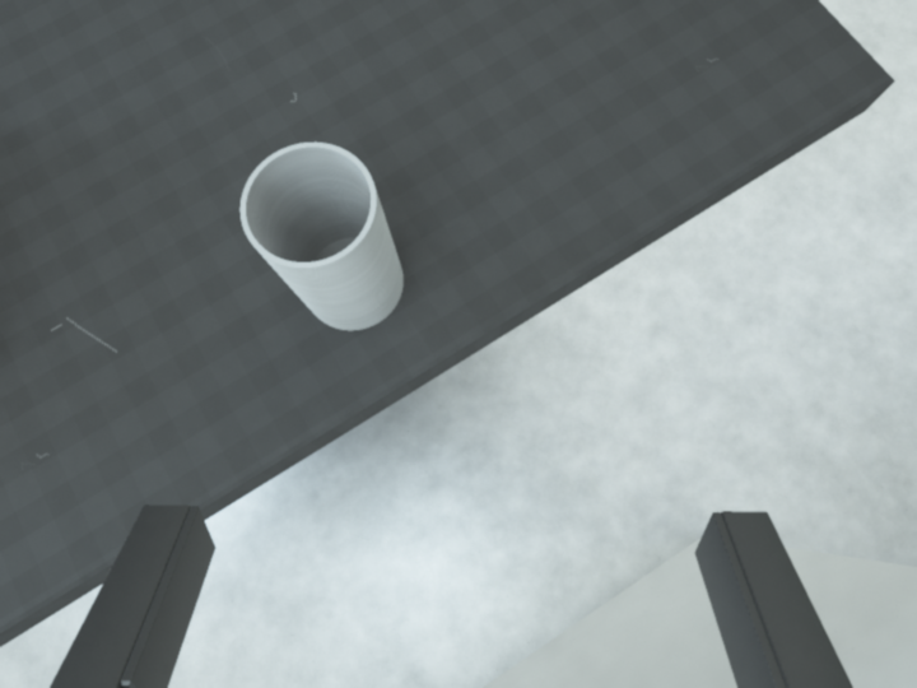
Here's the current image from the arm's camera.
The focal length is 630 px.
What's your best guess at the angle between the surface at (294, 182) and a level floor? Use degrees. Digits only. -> 90
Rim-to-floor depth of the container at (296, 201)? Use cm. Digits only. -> 8.1
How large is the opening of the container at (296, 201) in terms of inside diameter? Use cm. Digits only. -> 4.5
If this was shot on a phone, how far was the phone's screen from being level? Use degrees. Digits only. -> 14
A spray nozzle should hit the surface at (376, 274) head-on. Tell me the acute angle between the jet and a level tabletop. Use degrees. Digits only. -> 0
